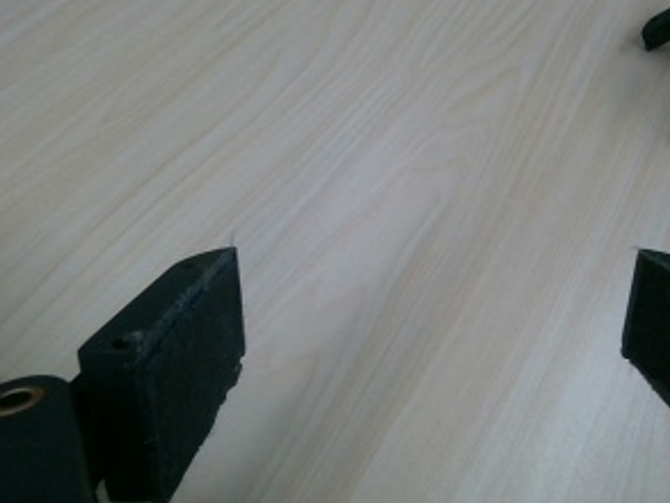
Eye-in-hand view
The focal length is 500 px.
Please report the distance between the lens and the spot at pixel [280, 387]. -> The spot at pixel [280, 387] sits about 23.5 cm away.
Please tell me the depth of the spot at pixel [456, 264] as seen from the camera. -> 26.4 cm, roughly.
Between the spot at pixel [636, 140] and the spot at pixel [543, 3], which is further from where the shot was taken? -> My answer is the spot at pixel [543, 3].
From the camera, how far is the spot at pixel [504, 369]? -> I'd say 23.8 cm.
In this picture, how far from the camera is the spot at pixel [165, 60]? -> The spot at pixel [165, 60] sits about 32.8 cm away.
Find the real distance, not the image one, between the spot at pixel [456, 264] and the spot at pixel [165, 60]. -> Looks like 22.4 cm.
